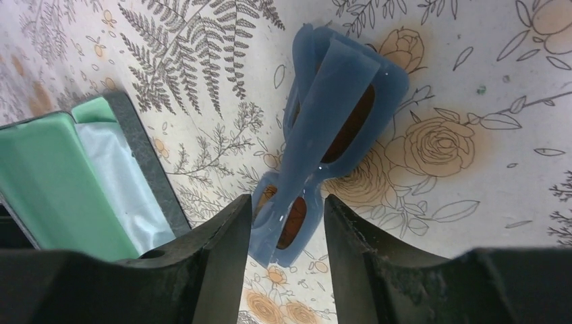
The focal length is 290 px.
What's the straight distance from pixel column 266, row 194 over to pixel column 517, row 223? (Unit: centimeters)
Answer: Looks like 12 cm.
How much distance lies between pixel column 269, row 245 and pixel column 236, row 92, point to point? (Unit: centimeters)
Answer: 9 cm
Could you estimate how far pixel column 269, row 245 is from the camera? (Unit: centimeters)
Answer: Around 17 cm.
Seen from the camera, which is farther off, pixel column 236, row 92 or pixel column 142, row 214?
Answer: Pixel column 142, row 214, it's more distant.
